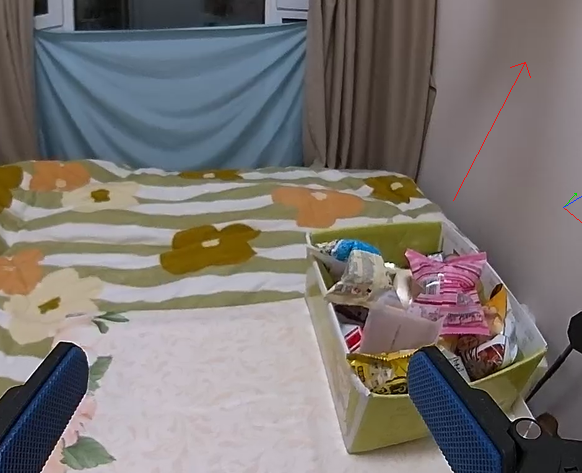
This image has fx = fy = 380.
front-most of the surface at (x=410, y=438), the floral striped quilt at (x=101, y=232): surface at (x=410, y=438)
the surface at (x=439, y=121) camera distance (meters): 1.464
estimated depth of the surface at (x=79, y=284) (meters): 0.851
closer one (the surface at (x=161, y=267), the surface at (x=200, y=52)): surface at (x=161, y=267)
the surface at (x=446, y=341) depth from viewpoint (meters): 0.415
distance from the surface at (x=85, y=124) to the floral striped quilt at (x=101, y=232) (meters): 0.761
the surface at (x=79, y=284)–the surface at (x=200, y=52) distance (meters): 1.108
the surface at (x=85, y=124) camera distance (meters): 1.476
